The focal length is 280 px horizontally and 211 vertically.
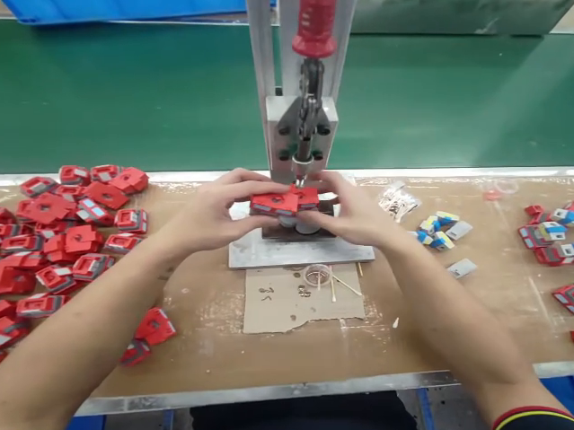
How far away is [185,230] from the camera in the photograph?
0.266 m

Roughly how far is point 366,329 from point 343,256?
0.131 metres

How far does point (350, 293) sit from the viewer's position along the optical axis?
1.171 ft

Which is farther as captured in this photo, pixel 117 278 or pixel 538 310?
pixel 538 310

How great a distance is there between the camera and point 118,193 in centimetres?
43.9

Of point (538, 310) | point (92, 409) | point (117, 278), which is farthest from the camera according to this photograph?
point (538, 310)

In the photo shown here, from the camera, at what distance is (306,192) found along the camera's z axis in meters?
0.342

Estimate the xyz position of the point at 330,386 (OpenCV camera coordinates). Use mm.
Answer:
(52, 272, 299)

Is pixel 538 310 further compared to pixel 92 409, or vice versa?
pixel 538 310

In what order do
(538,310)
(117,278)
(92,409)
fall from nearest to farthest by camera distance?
(117,278) → (92,409) → (538,310)

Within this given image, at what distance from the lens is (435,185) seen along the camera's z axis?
0.472m

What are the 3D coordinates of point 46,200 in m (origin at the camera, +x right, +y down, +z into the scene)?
(-0.304, -0.021, 0.389)

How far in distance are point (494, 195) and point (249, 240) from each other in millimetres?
417

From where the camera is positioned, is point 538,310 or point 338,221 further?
point 538,310

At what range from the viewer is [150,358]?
324 millimetres

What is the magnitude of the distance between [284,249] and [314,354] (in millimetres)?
181

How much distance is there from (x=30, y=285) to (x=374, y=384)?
0.463 meters

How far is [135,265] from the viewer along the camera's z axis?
0.259 m

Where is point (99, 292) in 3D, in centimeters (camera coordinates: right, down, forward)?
(-16.0, 8.9, 24.4)

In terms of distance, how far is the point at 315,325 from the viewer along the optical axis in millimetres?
335

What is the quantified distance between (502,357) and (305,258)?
0.254 meters

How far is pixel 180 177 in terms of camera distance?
48.7cm

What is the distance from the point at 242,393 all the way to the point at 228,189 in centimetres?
30.9
